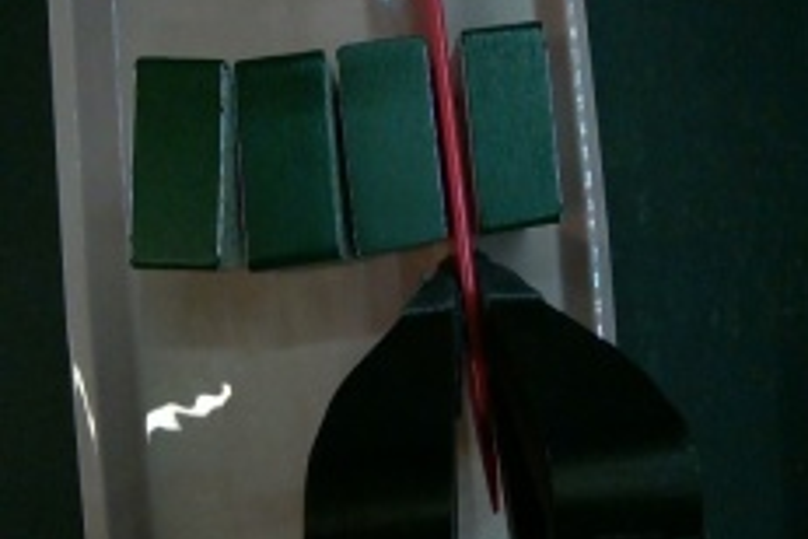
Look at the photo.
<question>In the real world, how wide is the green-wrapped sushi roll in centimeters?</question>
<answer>2.0 cm</answer>
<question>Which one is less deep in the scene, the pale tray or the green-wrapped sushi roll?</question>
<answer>the green-wrapped sushi roll</answer>
